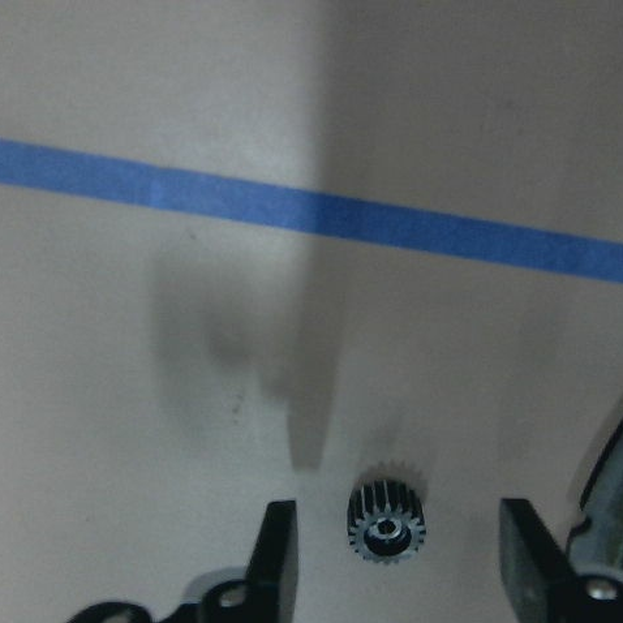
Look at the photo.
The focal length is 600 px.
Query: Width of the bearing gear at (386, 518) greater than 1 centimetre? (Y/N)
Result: Y
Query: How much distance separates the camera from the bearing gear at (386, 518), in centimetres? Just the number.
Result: 16.6
